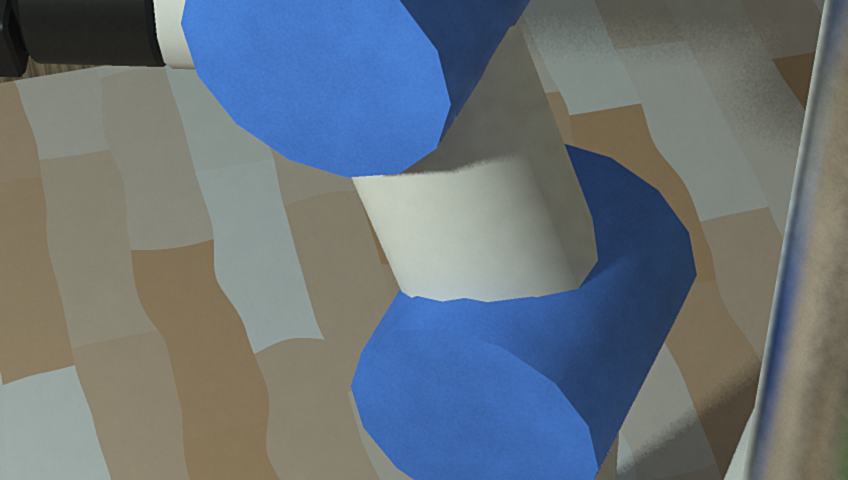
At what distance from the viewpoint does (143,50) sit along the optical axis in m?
0.80

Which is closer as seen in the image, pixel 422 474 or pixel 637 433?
pixel 422 474

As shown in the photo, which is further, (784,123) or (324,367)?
(784,123)

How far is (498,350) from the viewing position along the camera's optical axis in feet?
2.37

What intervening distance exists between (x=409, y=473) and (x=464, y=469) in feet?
0.07

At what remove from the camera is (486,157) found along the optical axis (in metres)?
0.71

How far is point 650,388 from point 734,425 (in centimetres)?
3.5

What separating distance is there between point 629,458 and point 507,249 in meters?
0.24

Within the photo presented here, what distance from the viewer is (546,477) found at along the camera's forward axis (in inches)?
29.64

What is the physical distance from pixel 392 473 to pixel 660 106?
0.742ft

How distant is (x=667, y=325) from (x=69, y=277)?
31.8 centimetres

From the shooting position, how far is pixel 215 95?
70.1 centimetres

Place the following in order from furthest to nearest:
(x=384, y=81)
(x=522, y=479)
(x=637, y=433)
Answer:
(x=637, y=433), (x=522, y=479), (x=384, y=81)

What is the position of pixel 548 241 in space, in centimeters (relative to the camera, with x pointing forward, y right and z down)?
(73.2, 3.5, 0.0)

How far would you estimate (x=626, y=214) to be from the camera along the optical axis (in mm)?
767

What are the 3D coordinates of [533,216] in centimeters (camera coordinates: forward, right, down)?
(72.5, 3.1, -0.7)

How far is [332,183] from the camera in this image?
1.05 meters

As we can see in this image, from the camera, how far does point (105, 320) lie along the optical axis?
998 mm

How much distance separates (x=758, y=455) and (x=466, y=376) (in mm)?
93

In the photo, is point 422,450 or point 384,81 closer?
point 384,81

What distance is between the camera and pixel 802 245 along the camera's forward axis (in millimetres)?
627

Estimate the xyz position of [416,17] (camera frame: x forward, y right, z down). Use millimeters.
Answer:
(652, -2, -56)

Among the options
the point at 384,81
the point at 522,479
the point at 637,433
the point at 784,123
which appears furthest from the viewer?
the point at 784,123
